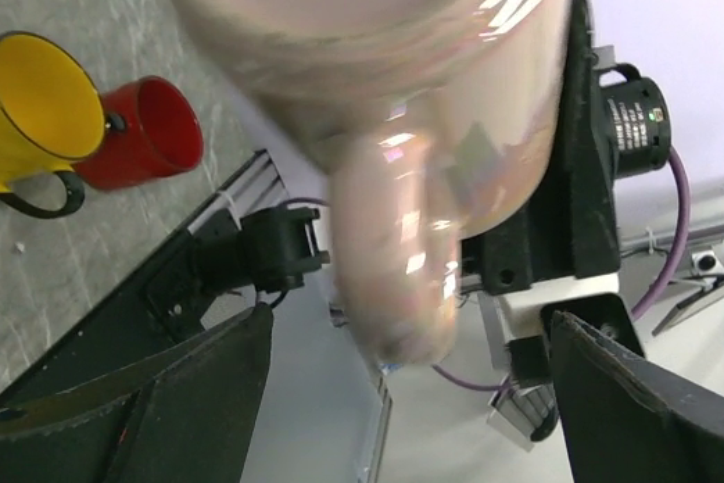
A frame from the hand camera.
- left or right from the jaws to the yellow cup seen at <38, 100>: Left
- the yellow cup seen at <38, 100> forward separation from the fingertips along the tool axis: 0.258 m
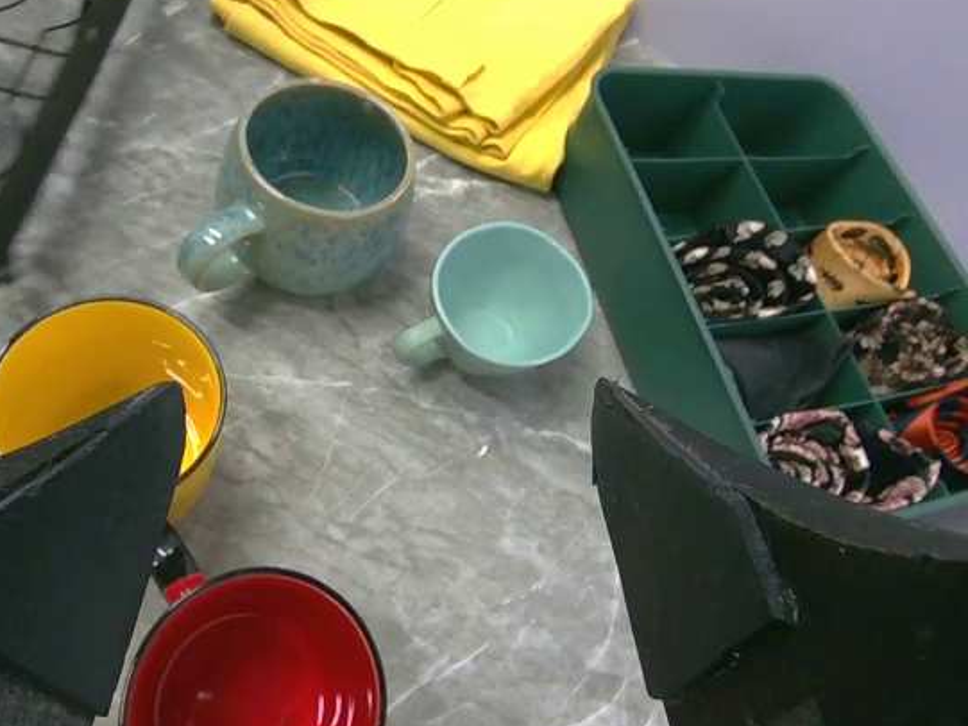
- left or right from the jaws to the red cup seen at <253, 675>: Left
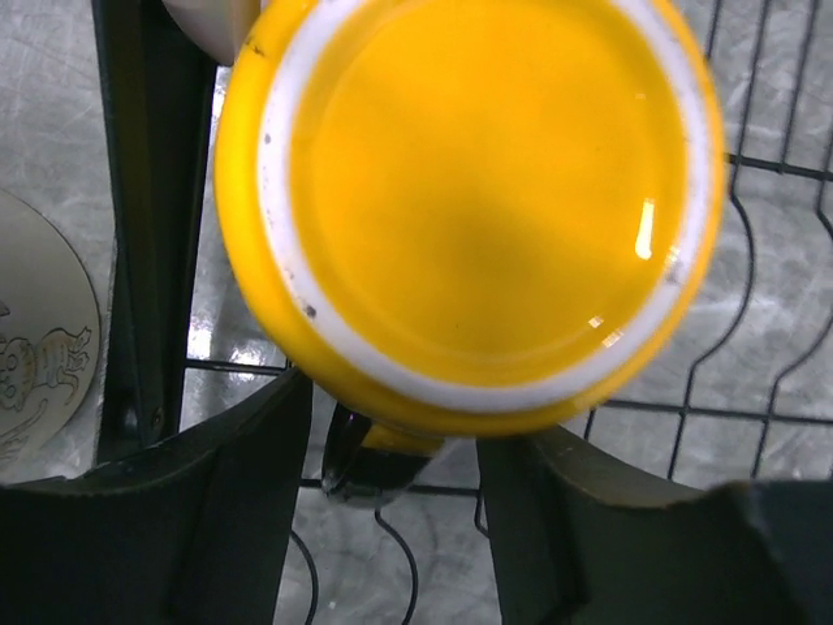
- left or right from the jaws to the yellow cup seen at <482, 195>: Right
